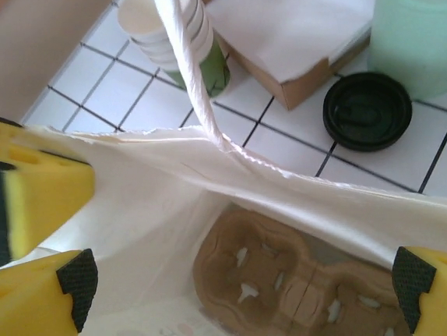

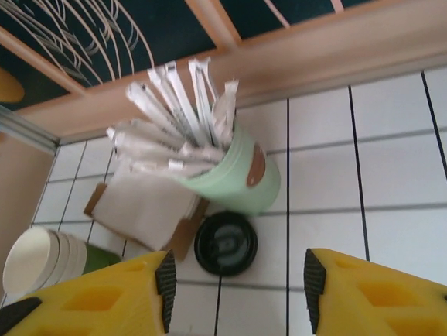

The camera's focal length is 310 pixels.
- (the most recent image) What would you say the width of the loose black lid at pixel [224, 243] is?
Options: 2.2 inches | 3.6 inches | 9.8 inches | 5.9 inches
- 3.6 inches
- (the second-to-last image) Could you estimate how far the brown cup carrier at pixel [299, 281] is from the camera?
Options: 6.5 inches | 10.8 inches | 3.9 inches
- 10.8 inches
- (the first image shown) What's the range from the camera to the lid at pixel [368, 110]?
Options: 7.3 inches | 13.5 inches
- 13.5 inches
